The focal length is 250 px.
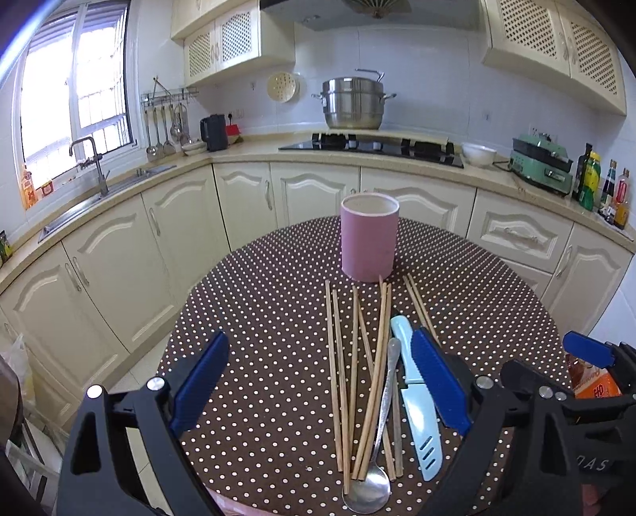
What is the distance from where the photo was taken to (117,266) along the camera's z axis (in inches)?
31.62

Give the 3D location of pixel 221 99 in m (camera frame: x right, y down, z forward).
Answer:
(-0.790, -1.334, 1.506)

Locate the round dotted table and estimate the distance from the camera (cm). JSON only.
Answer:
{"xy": [254, 318], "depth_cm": 31.0}

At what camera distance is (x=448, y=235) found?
0.470 meters

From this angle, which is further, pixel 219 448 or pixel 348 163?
pixel 348 163

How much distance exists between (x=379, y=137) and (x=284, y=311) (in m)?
0.886

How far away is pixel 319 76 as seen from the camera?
45.20 inches

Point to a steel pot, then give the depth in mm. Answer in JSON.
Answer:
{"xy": [354, 103], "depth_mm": 868}

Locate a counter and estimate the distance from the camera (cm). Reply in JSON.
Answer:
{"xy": [239, 159], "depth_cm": 103.9}

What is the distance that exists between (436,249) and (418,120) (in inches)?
40.39

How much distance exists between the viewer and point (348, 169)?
2.743 ft

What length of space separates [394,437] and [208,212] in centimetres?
133.2

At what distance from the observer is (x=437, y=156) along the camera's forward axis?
2.747 feet

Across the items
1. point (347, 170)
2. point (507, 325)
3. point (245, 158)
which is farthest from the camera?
point (245, 158)

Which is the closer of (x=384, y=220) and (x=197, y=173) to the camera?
(x=384, y=220)

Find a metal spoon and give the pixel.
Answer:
[368, 490]

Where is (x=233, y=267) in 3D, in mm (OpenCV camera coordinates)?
(-149, 3, 405)

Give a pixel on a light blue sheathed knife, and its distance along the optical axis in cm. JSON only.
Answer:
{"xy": [417, 405], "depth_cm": 19.1}

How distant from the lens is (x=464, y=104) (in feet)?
2.894

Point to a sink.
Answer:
[78, 210]

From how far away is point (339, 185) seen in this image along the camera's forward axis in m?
0.890

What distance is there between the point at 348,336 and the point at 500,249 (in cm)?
74.4

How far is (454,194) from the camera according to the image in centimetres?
69.3
